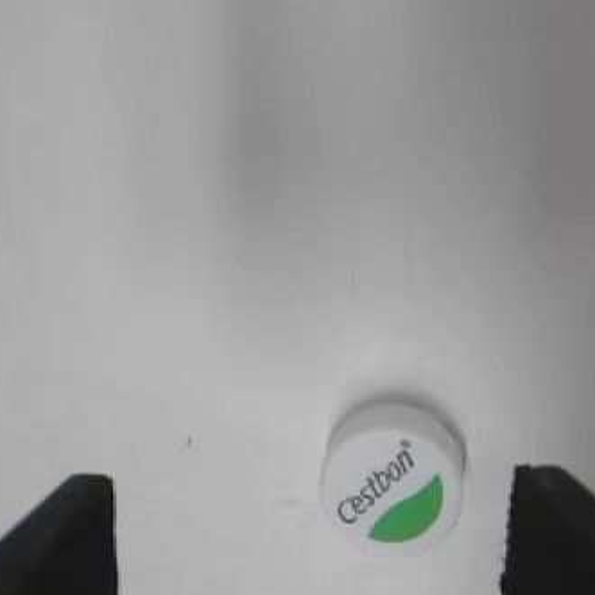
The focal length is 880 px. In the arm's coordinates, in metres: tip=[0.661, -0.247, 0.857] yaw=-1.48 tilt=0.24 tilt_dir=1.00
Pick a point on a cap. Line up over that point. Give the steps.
Cap: at (393, 475)
Spot straight below the gripper: (373, 373)
Gap right in the picture ≈ 0.006 m
Gap up in the picture ≈ -0.019 m
Picture right, in the arm's axes = (cos(yaw), sin(yaw)) = (cos(-1.48), sin(-1.48)) = (0.091, -0.996)
Picture up, in the arm's axes = (-sin(yaw), cos(yaw)) = (0.996, 0.091)
Move = gap right × picture right + gap up × picture up = 0.006 × (0.091, -0.996) + (-0.019) × (0.996, 0.091) = (-0.018, -0.008) m
Target = tip + move = (0.661, -0.247) + (-0.018, -0.008) = (0.643, -0.255) m
Length of the move = √((-0.018)² + (-0.008)²) = 0.01970 m
Lined up already (within 0.02 m)? 0.01970 < 0.02, so yes
